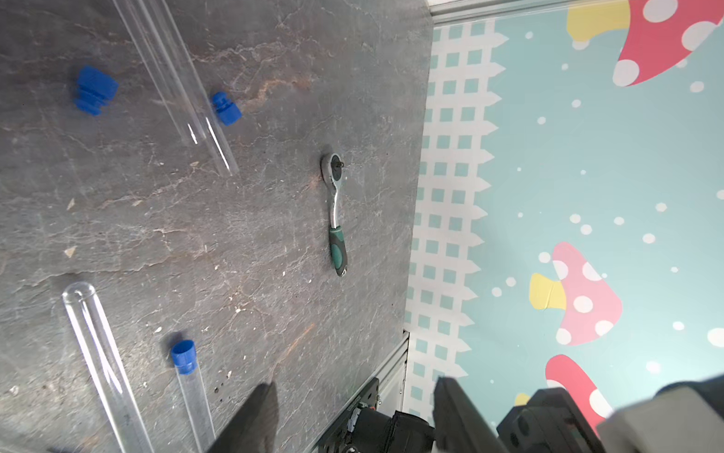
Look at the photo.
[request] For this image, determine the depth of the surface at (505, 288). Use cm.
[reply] about 70.8 centimetres
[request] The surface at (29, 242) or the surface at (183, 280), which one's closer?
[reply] the surface at (29, 242)
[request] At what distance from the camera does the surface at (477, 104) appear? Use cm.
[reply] about 72.1 centimetres
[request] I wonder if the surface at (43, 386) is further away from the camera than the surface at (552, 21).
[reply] no
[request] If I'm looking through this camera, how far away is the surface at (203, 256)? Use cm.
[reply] about 23.8 centimetres
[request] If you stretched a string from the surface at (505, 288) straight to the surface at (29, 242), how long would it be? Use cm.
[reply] about 75.2 centimetres
